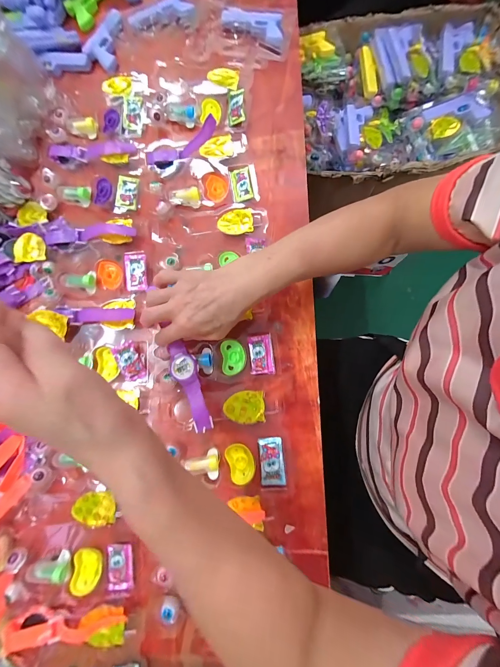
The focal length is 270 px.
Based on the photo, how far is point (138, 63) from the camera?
46.2cm

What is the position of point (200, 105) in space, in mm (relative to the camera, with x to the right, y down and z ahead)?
(-82, -377, 443)

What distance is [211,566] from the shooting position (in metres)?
0.182

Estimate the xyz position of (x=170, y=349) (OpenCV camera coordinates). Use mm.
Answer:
(-106, 21, 357)

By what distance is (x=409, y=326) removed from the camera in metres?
0.815

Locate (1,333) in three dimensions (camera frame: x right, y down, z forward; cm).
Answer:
(-16.5, 0.0, 17.8)

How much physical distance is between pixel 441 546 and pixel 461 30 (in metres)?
0.904

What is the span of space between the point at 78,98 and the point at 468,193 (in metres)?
0.626

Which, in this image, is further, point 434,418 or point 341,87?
point 341,87

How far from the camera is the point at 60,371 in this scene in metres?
0.159

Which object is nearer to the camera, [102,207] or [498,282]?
[498,282]

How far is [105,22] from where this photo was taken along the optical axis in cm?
49.1

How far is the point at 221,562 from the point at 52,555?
0.996 feet

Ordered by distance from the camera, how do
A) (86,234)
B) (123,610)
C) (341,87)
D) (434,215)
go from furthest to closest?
1. (341,87)
2. (86,234)
3. (123,610)
4. (434,215)

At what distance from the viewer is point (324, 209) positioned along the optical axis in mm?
638

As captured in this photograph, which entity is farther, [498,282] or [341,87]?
[341,87]

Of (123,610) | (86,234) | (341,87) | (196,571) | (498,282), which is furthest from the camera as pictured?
(341,87)

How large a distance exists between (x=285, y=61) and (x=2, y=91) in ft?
1.497

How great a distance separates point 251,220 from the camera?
0.395m

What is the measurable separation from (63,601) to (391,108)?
3.213ft

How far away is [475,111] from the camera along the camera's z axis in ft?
1.761

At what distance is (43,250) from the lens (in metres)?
0.409

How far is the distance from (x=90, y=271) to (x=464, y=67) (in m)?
0.798
